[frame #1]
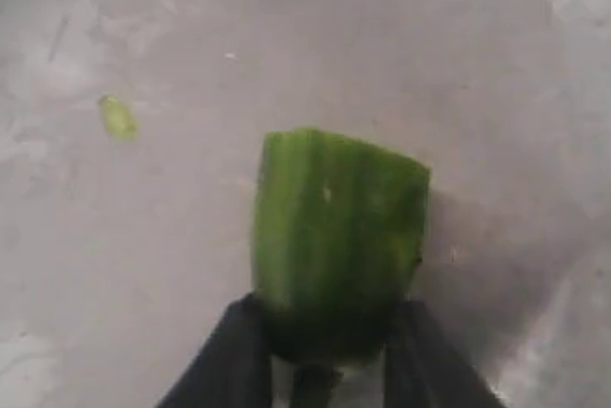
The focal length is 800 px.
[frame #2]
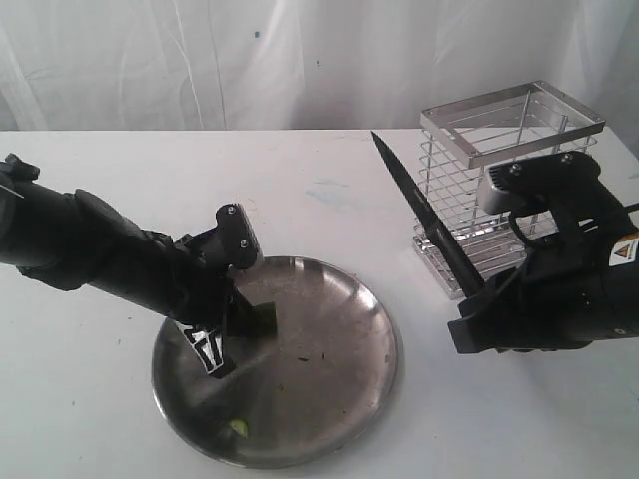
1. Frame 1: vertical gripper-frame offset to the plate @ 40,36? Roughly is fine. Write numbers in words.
up by four centimetres
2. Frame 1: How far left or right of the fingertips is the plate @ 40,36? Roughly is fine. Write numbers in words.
left by five centimetres
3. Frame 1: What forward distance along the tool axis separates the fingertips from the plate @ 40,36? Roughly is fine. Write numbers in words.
four centimetres
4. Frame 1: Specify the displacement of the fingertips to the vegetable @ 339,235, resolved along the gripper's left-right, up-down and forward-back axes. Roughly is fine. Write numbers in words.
right by zero centimetres, up by two centimetres, forward by zero centimetres
